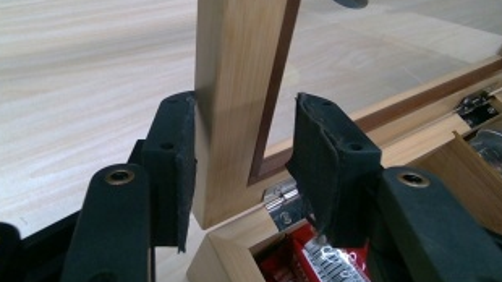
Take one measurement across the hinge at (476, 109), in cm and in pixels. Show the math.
True span ~ 1.9 cm
Edges: (468, 95), (483, 122)
Apparent span = sqrt((483 - 468)**2 + (122 - 95)**2) = 31 px
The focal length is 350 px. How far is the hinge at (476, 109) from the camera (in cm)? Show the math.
Depth = focal length * true span / apparent span = 350 * 1.9 / 31 = 21.5 cm
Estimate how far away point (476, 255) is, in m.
0.051
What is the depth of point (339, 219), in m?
0.079
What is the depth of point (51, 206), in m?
0.202
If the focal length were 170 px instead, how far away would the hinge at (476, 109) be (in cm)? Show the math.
Depth = focal length * true span / apparent span = 170 * 1.9 / 31 = 10.4 cm
